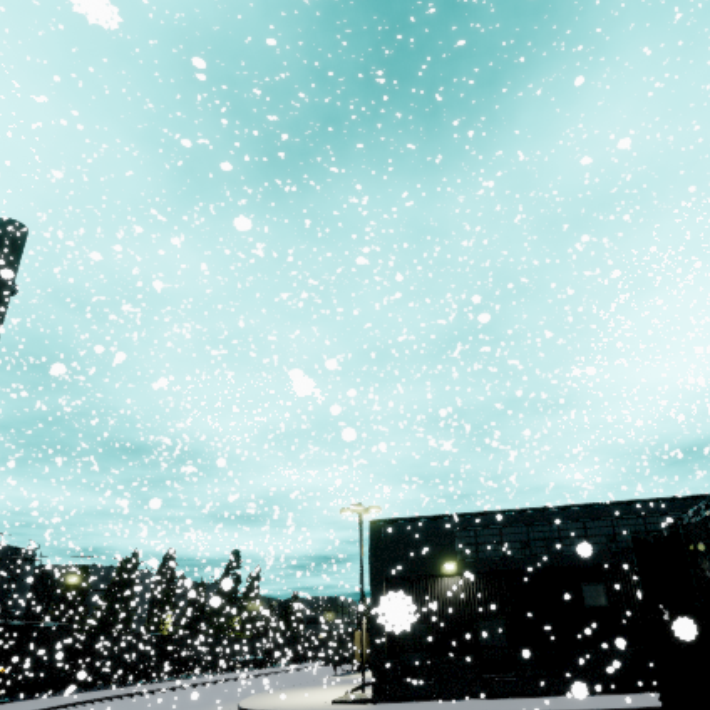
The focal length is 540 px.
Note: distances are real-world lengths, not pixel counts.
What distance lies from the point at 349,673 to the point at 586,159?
4970 centimetres

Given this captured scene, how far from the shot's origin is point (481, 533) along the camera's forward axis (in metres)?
24.3

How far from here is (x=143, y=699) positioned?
34370mm

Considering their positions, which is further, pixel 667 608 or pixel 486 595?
pixel 486 595

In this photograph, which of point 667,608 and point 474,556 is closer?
point 667,608

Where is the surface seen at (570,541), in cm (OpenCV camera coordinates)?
(1006, 885, 2320)

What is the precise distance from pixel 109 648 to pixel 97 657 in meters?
1.48

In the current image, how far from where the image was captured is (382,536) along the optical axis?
82.3 feet

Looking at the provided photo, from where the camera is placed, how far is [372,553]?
974 inches

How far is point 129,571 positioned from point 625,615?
6288 cm

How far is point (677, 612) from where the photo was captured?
7.16 metres

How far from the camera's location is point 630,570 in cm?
2189

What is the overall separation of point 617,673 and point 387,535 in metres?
11.5

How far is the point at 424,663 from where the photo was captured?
22181 millimetres

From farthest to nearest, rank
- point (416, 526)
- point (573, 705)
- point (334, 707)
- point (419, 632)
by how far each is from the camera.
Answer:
point (416, 526) > point (419, 632) > point (334, 707) > point (573, 705)

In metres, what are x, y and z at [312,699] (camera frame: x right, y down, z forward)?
(-2.06, 17.57, 25.66)

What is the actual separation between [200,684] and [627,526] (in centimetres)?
3972

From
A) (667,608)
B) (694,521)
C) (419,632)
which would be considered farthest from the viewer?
(419,632)

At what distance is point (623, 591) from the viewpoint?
21.5 m

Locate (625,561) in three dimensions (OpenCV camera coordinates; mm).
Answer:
(12193, 9445, 22098)

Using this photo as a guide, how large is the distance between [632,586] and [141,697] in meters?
33.1

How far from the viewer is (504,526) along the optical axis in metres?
24.2
